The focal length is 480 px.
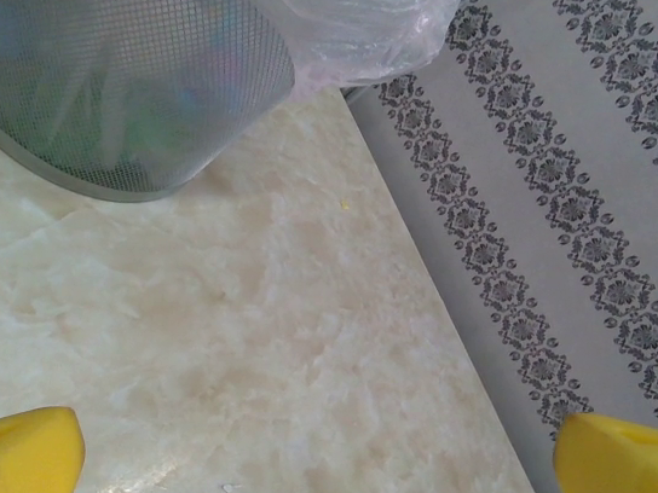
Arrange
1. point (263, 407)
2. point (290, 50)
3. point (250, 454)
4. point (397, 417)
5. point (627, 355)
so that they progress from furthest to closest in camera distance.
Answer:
point (627, 355), point (397, 417), point (263, 407), point (250, 454), point (290, 50)

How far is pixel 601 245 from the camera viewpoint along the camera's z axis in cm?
61.2

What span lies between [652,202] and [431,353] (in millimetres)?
320

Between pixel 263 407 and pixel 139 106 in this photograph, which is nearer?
pixel 139 106

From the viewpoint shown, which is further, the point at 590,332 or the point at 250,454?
the point at 590,332

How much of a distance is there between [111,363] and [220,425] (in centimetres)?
9.4

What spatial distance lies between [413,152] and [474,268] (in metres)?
0.206

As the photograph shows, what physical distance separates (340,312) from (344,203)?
17.1 cm

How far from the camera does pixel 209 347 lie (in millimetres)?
381

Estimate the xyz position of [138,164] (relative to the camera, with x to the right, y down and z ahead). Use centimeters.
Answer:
(-14.4, -6.2, 35.8)

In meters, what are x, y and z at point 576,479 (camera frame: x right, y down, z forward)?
(0.046, 0.044, 0.088)

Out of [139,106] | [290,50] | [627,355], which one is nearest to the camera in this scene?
[290,50]

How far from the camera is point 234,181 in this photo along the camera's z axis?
0.497 metres

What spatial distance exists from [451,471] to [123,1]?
533 millimetres

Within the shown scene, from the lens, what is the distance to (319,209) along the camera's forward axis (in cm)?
58.6

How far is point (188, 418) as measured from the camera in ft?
1.111

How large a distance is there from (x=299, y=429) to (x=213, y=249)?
177mm

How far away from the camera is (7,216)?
0.315m

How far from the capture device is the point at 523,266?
0.672 m

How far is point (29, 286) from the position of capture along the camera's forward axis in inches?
11.96

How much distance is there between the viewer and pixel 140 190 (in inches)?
15.20

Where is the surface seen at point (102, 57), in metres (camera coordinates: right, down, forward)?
(-0.129, -0.107, 0.267)

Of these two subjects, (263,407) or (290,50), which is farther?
(263,407)
